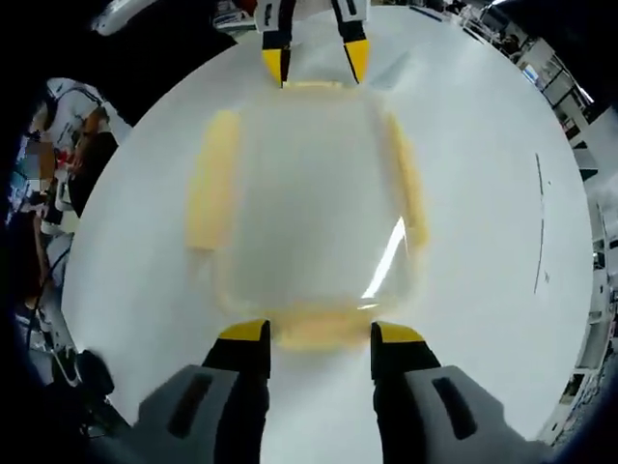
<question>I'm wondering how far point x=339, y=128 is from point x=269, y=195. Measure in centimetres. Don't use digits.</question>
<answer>eleven centimetres</answer>
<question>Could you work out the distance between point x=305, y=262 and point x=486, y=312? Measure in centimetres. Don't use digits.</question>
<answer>twenty centimetres</answer>
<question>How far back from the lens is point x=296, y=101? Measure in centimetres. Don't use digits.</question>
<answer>twenty-one centimetres</answer>
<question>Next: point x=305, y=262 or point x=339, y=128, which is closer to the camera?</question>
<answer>point x=305, y=262</answer>
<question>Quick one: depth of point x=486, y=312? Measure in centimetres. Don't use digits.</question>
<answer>sixteen centimetres</answer>
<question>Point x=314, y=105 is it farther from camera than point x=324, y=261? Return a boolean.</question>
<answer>true</answer>
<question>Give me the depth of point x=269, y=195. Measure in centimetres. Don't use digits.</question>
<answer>seventeen centimetres</answer>
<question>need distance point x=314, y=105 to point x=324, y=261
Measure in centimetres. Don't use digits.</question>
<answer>eighteen centimetres</answer>
